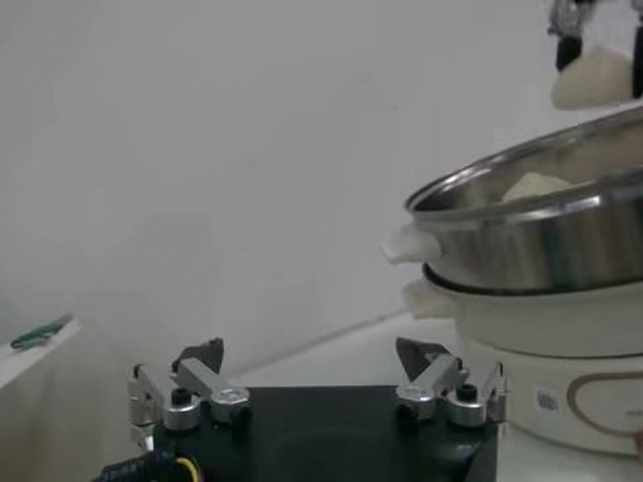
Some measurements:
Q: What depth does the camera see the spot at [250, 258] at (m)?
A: 0.719 m
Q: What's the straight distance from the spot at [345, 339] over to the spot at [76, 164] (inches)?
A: 20.8 in
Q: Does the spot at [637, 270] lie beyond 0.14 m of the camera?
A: yep
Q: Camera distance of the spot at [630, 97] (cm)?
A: 40.4 cm
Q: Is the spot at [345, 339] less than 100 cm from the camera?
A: yep
